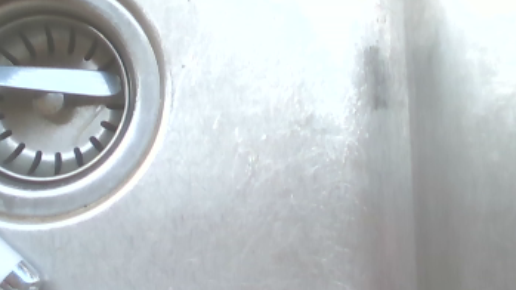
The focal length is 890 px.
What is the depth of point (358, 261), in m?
0.375
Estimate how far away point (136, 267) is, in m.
0.374
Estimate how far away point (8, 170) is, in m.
0.387
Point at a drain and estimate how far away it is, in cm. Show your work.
Pixel: (34, 138)
Endpoints: (44, 15), (44, 181)
Size in the image = 181 - 15 = 166 px
Physical size ~ 7.2 cm
Depth = focal length * physical size / size in the image = 890 * 7.2 / 166 = 38.6 cm
